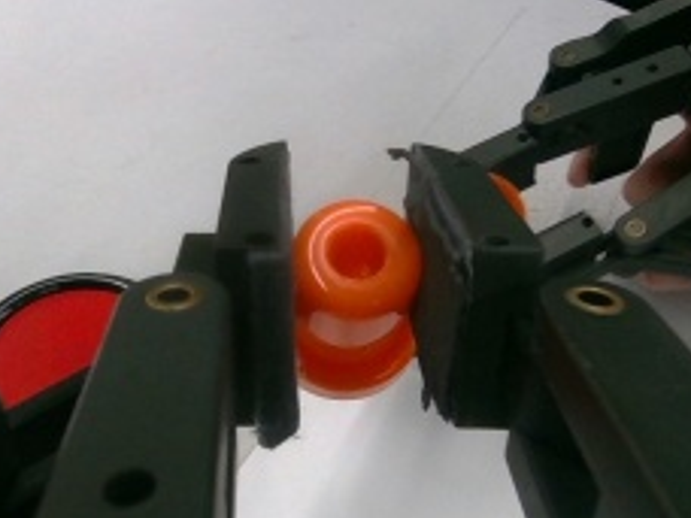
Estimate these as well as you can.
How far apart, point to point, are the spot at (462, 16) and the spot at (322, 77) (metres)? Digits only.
0.120
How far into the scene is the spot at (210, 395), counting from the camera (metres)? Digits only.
0.061
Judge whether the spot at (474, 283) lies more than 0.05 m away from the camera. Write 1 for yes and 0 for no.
1
